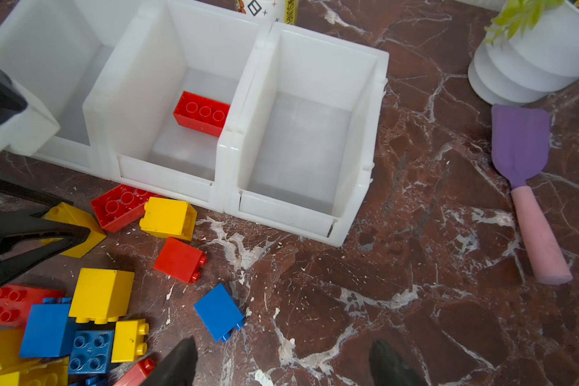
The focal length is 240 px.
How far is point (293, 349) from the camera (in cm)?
23.4
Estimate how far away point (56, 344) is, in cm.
19.7
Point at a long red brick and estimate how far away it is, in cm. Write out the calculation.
Location: (202, 114)
Edge pixels: (195, 130), (205, 97)
Size in pixels = sqrt((205 - 195)**2 + (130 - 97)**2) = 34 px
Actual size ~ 3.8 cm
Depth = focal length * actual size / size in pixels = 240 * 3.8 / 34 = 26.8 cm
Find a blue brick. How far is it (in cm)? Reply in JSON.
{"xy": [220, 311], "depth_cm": 22.6}
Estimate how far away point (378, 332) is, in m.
0.241
